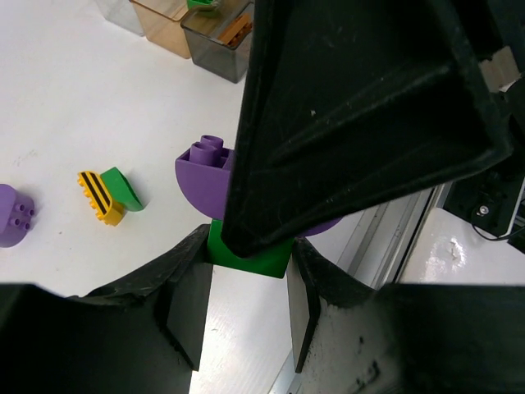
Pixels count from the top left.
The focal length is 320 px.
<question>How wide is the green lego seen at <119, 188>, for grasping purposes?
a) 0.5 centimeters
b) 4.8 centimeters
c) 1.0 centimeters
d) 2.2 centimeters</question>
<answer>d) 2.2 centimeters</answer>
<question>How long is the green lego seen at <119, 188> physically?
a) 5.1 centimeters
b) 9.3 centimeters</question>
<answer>a) 5.1 centimeters</answer>
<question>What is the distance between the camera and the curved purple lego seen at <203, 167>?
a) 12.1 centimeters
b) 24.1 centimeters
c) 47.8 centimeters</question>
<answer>a) 12.1 centimeters</answer>
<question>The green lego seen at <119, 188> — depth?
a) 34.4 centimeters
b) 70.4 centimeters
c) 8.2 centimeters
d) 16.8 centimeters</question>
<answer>a) 34.4 centimeters</answer>
